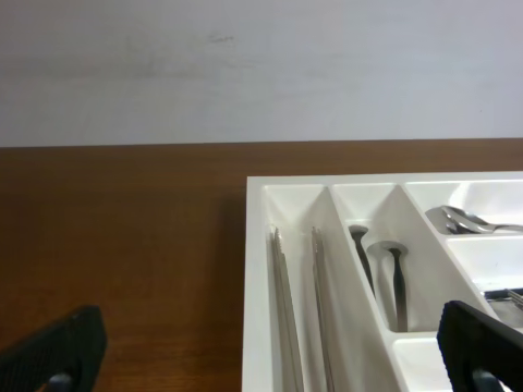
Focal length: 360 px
**Question:** how far are the fingertips from the tray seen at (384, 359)?
a) 0.345 meters
b) 0.163 meters
c) 0.730 meters
**Answer:** b)

